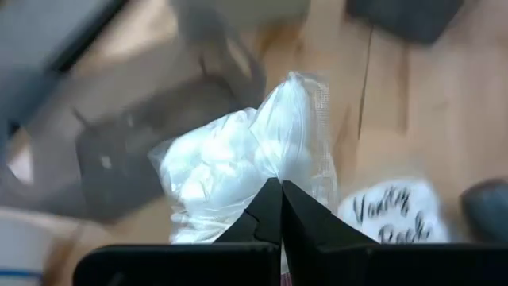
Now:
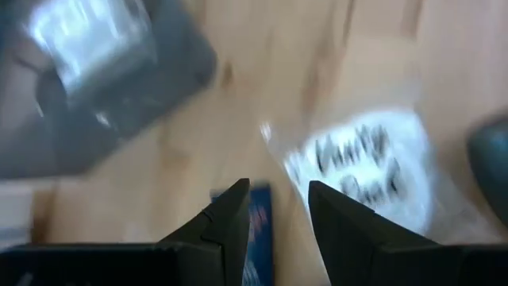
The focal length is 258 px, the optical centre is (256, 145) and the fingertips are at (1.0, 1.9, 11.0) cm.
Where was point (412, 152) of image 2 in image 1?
[429, 208]
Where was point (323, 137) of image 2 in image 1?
[359, 195]
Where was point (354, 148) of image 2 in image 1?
[384, 204]
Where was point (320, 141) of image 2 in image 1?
[357, 199]
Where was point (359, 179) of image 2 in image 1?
[393, 227]
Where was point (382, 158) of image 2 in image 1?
[409, 212]
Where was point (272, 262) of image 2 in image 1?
out of view
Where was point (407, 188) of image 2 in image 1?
[429, 234]
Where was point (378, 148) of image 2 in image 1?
[404, 205]
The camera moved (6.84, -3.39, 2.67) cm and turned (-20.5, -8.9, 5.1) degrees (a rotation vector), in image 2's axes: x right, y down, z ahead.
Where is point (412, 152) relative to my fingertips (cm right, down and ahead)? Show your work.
Match in image 1: (429, 208)
Lens distortion: small
Without the rotation = (429, 208) rotated by (20.5, 8.9, -5.1) degrees = (493, 97)
Disparity in x = 493 - 412 = 81 px
Pixels from centre = 493 - 256 = 237 px
Depth = (focal length × move right - pixels from centre × move ahead) / disparity = (258 × 6.84 - 237 × 2.67) / 81 = (1764.72 - 632.79) / 81 = 1131.93 / 81 = 14.0 cm
Right of the camera = (x - centre x) × depth / focal length = (412 - 256) × 14.0 / 258 = 8.5 cm
Down from the camera = (y - centre y) × depth / focal length = (152 - 145) × 14.0 / 258 = 0.4 cm
Offset = (right, down, depth) - fingertips = (8.5, 0.4, 14.0) - (1.0, 1.9, 11.0) = (7.5, -1.5, 3.0) cm
Between the fingers? no
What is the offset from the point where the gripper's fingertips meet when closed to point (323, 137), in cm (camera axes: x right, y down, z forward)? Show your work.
Match in image 1: (359, 195)
Lens distortion: small
Without the rotation = (359, 195) rotated by (20.5, 8.9, -5.1) degrees = (410, 90)
Disparity in x = 410 - 323 = 87 px
Pixels from centre = 410 - 256 = 154 px
Depth = (focal length × move right - pixels from centre × move ahead) / disparity = (258 × 6.84 - 154 × 2.67) / 87 = (1764.72 - 411.18) / 87 = 1353.54 / 87 = 15.6 cm
Right of the camera = (x - centre x) × depth / focal length = (323 - 256) × 15.6 / 258 = 4.1 cm
Down from the camera = (y - centre y) × depth / focal length = (137 - 145) × 15.6 / 258 = -0.5 cm
Offset = (right, down, depth) - fingertips = (4.1, -0.5, 15.6) - (1.0, 1.9, 11.0) = (3.1, -2.4, 4.6) cm
Between the fingers? no
